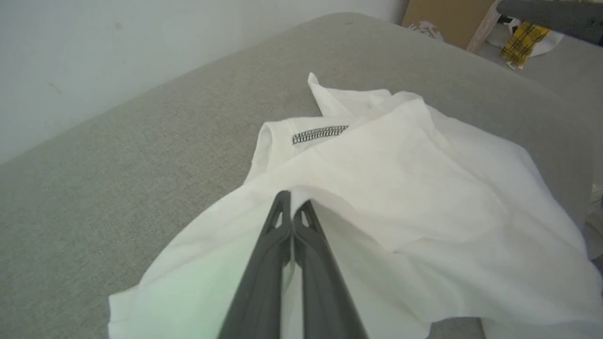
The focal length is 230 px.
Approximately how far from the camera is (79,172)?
0.691 feet

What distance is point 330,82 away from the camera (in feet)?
1.029

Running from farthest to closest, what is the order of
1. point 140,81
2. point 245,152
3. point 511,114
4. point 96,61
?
point 140,81, point 96,61, point 511,114, point 245,152

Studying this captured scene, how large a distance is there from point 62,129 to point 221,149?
14.07 inches

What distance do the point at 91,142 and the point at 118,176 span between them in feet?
0.236

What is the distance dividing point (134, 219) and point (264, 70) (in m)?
0.246

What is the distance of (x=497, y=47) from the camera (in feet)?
3.332

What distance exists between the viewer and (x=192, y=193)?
0.644 feet

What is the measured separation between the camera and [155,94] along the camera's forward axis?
29.3 cm

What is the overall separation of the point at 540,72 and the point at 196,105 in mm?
1355

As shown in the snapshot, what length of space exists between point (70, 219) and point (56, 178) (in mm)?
59

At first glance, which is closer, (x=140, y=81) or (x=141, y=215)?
(x=141, y=215)

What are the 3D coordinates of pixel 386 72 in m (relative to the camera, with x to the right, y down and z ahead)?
(0.128, -0.136, 0.341)

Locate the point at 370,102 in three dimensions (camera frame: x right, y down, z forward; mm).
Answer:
(82, -72, 269)

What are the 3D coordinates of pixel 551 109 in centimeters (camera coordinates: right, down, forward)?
(35.9, -7.9, 31.1)

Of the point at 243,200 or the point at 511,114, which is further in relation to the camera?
the point at 511,114

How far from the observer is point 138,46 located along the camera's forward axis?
373 millimetres

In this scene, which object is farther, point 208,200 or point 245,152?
point 245,152

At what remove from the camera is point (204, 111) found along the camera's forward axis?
0.877 feet

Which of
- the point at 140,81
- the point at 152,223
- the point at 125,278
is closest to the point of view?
the point at 125,278

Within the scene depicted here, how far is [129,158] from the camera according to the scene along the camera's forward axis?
22.1 cm

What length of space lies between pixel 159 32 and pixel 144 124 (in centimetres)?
22.4

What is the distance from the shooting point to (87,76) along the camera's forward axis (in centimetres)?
35.3
